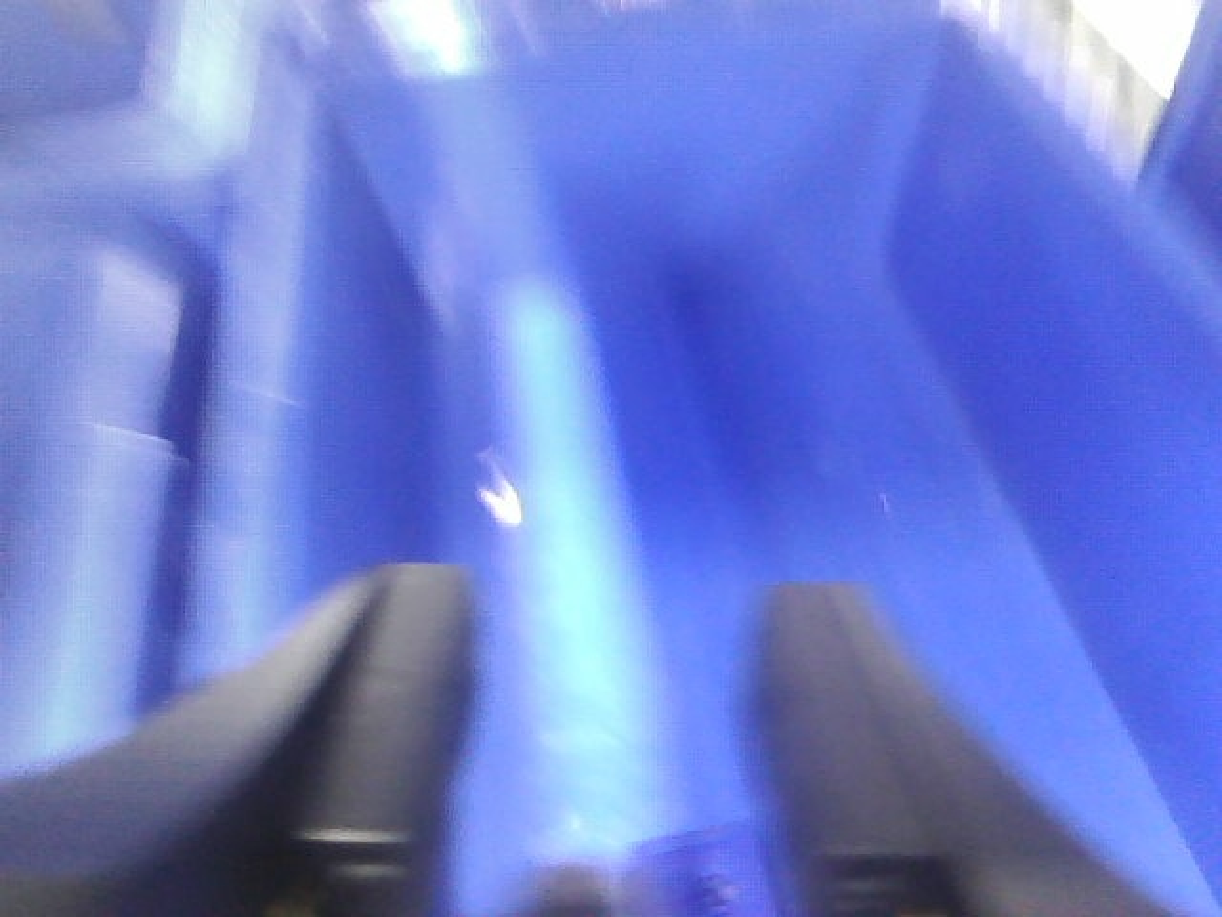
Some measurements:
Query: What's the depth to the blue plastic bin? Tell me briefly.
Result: Approximately 22.6 inches.
